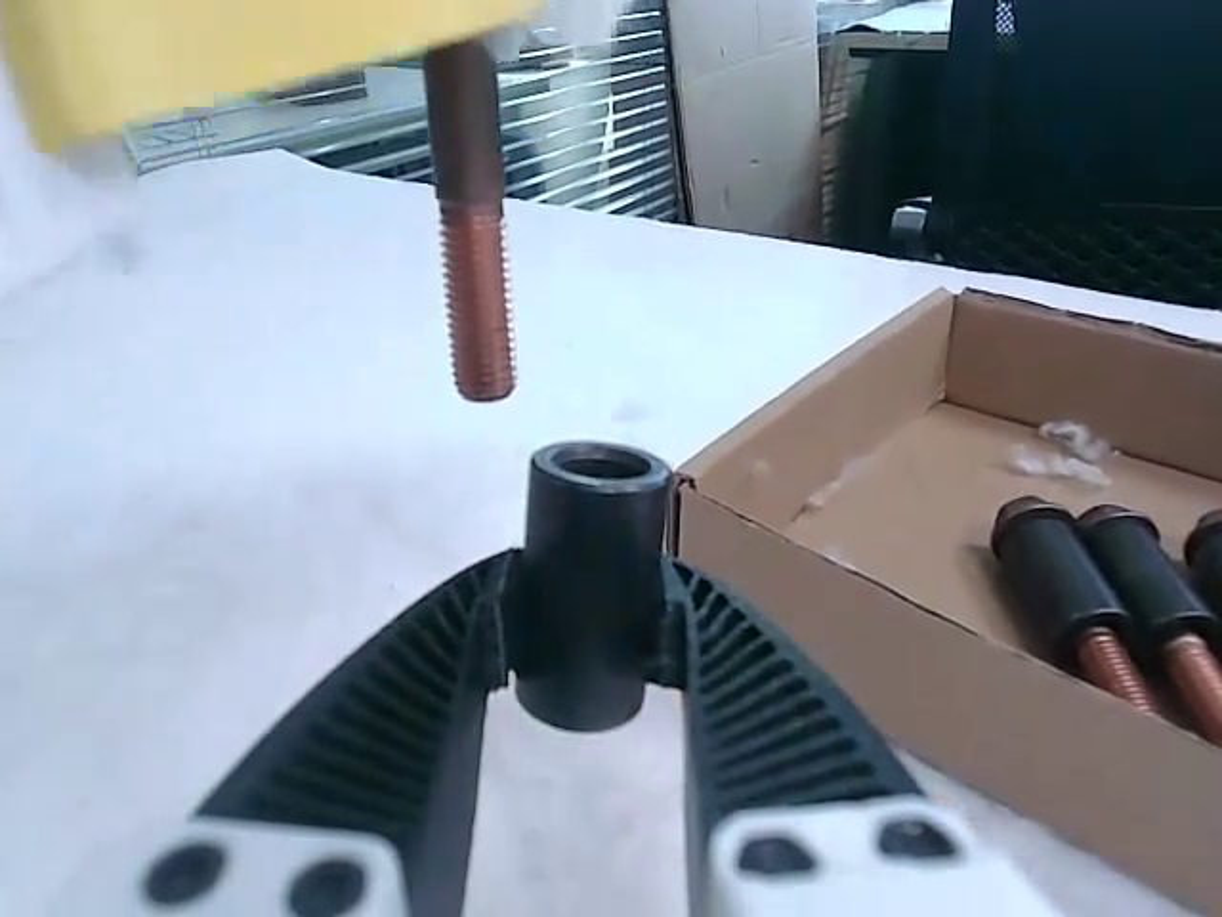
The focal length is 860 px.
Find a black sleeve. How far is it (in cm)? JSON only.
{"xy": [594, 575], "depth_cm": 11.6}
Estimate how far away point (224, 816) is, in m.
0.079
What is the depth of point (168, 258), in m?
0.547
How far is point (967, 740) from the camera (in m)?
0.167
